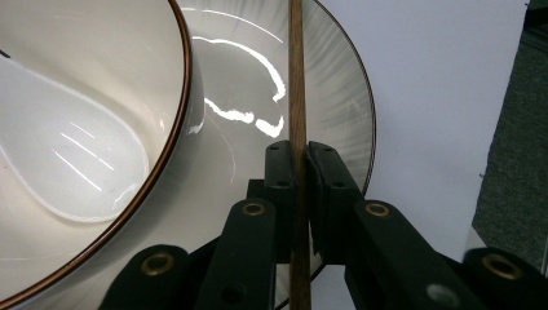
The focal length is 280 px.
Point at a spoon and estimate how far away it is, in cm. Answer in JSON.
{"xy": [70, 160], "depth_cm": 10.6}
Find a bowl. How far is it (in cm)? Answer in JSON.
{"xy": [97, 78], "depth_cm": 12.6}
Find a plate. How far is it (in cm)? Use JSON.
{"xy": [343, 109], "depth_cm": 12.9}
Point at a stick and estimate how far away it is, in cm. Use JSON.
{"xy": [297, 97], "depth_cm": 11.3}
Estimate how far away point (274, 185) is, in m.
0.077
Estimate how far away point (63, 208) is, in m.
0.106
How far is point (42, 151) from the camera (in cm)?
10.3
